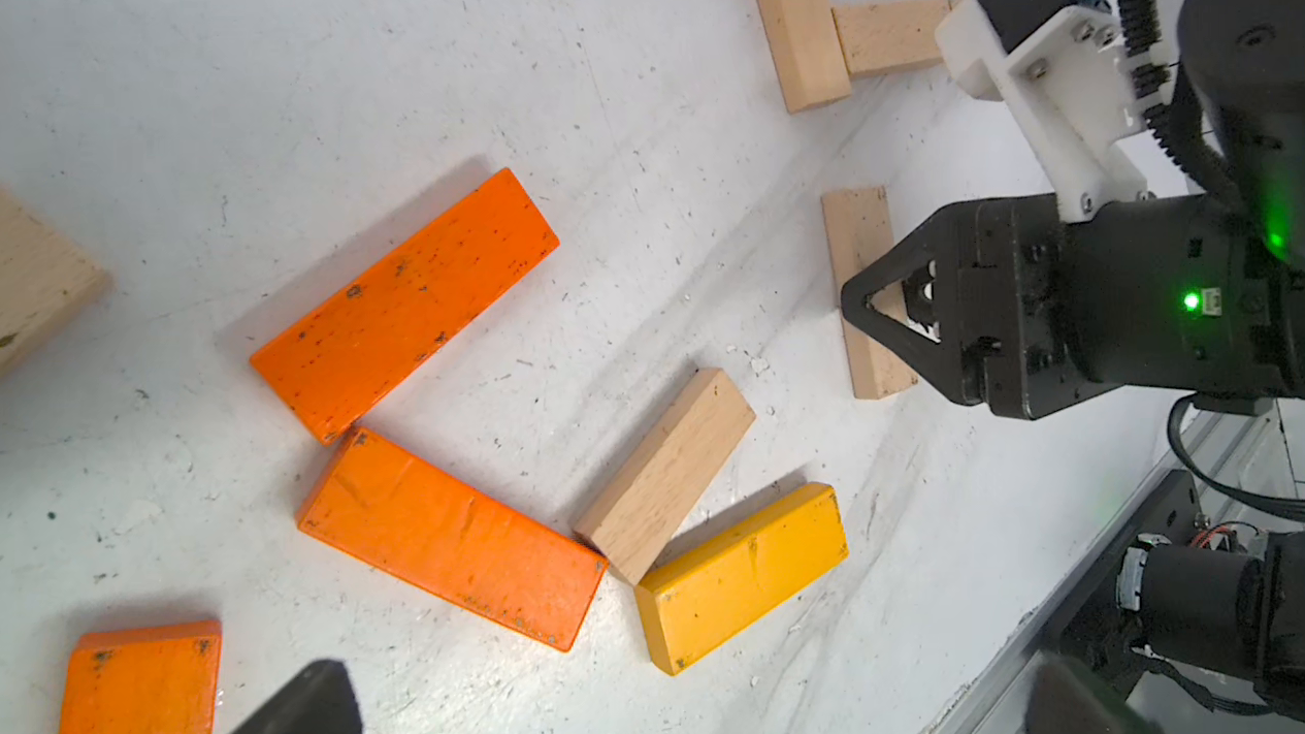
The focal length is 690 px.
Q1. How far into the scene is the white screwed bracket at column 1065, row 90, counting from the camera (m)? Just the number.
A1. 0.237

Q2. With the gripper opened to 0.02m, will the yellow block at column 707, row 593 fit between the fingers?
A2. nope

